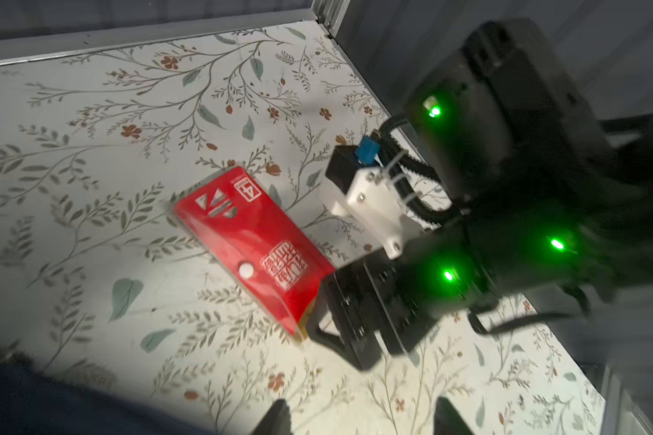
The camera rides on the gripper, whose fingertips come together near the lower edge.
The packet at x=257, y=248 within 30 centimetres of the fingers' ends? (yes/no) yes
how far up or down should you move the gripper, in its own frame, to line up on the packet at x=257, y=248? down: 3.8 centimetres
